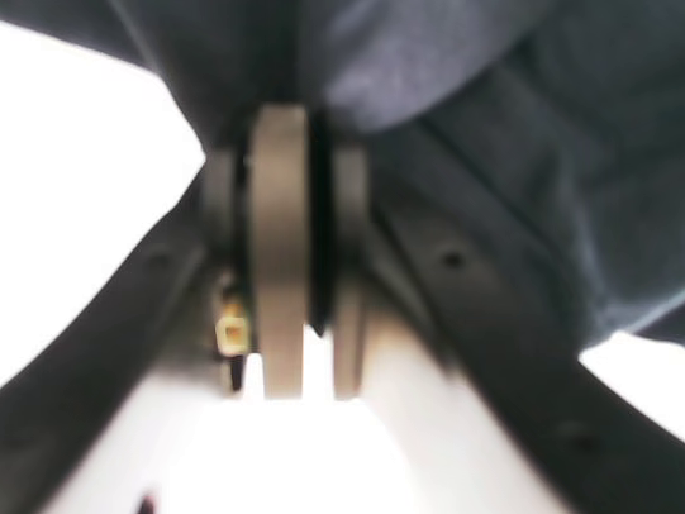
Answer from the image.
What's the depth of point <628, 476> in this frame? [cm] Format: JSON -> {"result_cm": 5.6}
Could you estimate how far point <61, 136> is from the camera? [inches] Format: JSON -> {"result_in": 7.1}
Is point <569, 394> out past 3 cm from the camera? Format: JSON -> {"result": true}
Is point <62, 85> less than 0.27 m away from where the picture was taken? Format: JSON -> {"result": true}
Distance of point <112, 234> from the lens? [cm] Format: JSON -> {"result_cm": 19.0}
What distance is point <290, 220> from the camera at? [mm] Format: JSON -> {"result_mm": 97}
